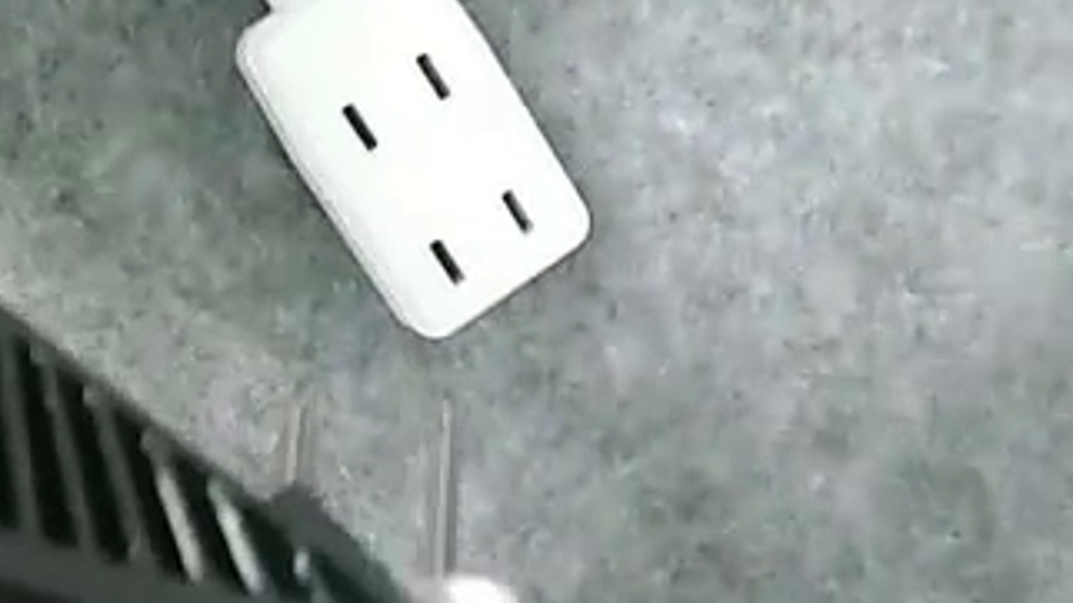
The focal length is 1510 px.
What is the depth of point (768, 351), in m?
0.25
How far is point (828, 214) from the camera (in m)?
0.25
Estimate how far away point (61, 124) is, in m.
0.23
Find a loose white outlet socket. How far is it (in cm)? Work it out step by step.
Position in the image: (424, 134)
Edge pixels: (305, 177), (494, 51)
Span in pixels = √((494 - 305)² + (177 - 51)²) = 227 px
Physical span ≈ 3.2 cm
Distance = focal length · physical span / span in pixels = 1510 · 3.2 / 227 = 21.3 cm
